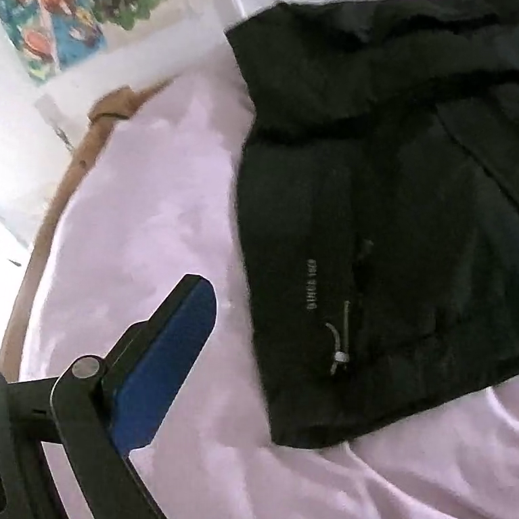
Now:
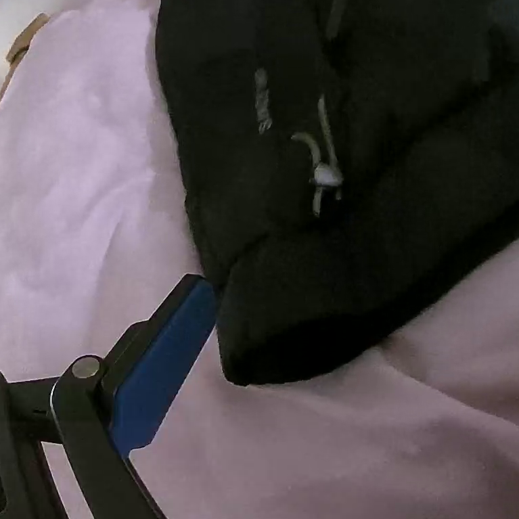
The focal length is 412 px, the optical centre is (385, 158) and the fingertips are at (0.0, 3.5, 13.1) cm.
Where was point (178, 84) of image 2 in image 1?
[253, 244]
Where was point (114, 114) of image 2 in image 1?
[201, 244]
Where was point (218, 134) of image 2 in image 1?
[279, 300]
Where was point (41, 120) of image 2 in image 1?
[143, 234]
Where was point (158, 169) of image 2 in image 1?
[233, 302]
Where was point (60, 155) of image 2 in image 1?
[157, 267]
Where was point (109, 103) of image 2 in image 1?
[197, 234]
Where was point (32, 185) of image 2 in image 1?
[132, 283]
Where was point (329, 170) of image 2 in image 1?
[342, 354]
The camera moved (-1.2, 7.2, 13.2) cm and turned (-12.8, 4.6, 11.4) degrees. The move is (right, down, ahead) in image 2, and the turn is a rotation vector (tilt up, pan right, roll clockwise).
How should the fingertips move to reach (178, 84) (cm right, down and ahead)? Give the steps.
In image 1: (253, 244)
Lens distortion: too large to triangulate
Depth by eye ≈ 23.6 cm
Right of the camera ≈ -13.2 cm
Down from the camera ≈ -4.7 cm
Offset = (right, down, depth) - fingertips = (-13.2, -4.7, 23.6) - (0.0, 3.5, 13.1) = (-13.2, -8.2, 10.5) cm
If I closed now, would that point be between the fingertips? no
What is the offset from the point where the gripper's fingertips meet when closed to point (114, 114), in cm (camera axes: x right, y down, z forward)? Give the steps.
In image 1: (201, 244)
Lens distortion: too large to triangulate
Depth by eye ≈ 22.7 cm
Right of the camera ≈ -17.8 cm
Down from the camera ≈ -2.9 cm
Offset = (right, down, depth) - fingertips = (-17.8, -2.9, 22.7) - (0.0, 3.5, 13.1) = (-17.8, -6.4, 9.6) cm
If I closed now, would that point be between the fingertips? no
